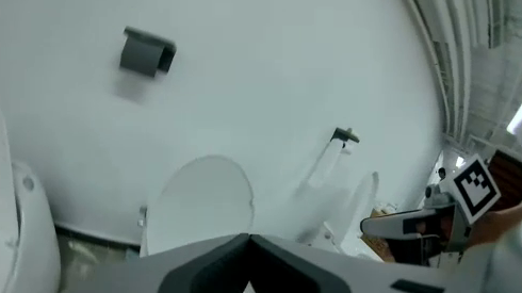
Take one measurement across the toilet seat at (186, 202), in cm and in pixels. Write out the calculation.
Physical span ≈ 33.6 cm
Edges: (147, 212), (252, 188)
Apparent span = sqrt((252 - 147)^2 + (212 - 188)^2) = 108 px
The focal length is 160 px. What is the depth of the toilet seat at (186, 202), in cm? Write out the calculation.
Depth = focal length * physical span / apparent span = 160 * 33.6 / 108 = 49.8 cm
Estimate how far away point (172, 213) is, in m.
0.448
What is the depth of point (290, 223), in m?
1.102
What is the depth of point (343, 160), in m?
1.053
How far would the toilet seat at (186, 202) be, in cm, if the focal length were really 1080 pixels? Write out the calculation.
Depth = focal length * physical span / apparent span = 1080 * 33.6 / 108 = 336.0 cm
